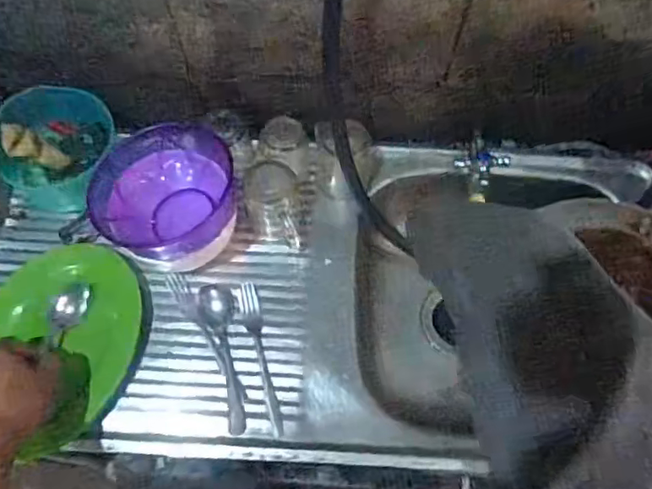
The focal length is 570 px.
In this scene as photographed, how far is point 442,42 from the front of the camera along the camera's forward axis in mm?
608

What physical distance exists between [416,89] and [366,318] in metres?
0.293

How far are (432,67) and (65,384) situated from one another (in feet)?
1.782

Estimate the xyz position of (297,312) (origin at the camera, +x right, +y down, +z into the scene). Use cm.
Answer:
(-3.4, 8.2, 67.3)

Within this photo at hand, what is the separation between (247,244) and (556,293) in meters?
0.451

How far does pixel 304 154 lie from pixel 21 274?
368 mm

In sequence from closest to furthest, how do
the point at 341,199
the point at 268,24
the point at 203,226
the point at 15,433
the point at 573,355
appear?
the point at 573,355
the point at 15,433
the point at 268,24
the point at 203,226
the point at 341,199

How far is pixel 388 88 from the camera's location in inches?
26.46

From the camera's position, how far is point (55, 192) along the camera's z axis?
2.402 feet

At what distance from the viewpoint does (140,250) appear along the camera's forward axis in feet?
2.160

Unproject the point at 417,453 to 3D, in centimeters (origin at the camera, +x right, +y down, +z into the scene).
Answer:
(9.7, 22.0, 59.5)

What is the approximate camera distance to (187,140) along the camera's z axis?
0.674 meters

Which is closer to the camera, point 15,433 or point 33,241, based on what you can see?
point 15,433

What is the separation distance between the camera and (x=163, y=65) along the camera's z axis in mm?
638

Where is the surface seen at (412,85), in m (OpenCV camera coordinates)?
(0.102, -0.188, 0.669)

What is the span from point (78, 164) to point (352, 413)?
470 mm

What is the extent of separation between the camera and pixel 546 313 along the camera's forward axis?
1.007 feet

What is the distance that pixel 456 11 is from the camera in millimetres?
571

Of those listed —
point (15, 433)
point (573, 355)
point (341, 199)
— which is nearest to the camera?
point (573, 355)

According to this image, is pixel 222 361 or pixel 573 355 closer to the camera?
pixel 573 355

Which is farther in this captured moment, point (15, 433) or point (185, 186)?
point (185, 186)

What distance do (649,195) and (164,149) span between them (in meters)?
0.623

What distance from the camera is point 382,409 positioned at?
2.040ft
